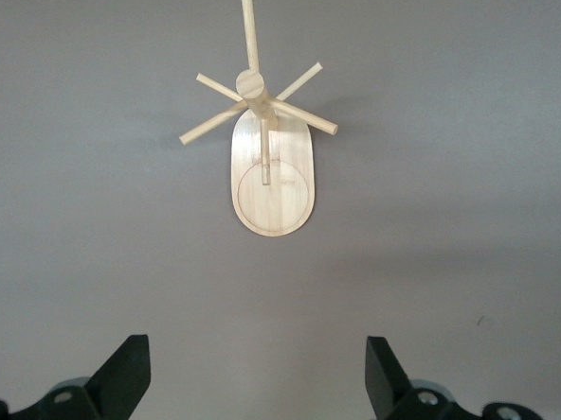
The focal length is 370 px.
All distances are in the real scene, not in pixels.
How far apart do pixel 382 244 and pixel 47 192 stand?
587 mm

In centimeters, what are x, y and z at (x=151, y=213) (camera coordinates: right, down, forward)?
(-22.4, 0.6, 63.5)

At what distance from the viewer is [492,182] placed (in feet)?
1.998

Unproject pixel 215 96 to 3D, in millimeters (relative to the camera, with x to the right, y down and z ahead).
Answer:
(-107, -186, 609)

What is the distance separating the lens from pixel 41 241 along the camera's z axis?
0.647 m

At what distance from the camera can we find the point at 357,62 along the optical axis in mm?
594

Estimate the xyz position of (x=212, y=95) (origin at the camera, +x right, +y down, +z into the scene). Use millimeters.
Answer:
(-111, -189, 608)

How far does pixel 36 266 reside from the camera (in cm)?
65.3

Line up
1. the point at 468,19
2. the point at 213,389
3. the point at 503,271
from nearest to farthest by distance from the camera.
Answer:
the point at 468,19 → the point at 503,271 → the point at 213,389

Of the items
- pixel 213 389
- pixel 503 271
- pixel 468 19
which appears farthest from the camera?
pixel 213 389

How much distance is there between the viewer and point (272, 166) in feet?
1.994

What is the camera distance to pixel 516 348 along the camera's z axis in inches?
25.21

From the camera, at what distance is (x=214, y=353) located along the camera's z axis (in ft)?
2.175

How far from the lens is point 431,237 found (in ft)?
2.043

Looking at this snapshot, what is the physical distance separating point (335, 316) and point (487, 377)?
0.298 meters

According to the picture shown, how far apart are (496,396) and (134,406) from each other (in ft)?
2.416

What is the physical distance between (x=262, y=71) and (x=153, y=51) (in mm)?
181

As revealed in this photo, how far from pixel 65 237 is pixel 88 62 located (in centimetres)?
30.2

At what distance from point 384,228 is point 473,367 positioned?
0.305 meters

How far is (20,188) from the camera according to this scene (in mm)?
637

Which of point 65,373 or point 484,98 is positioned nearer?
point 484,98

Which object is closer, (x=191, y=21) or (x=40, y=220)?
(x=191, y=21)

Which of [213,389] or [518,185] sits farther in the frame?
[213,389]
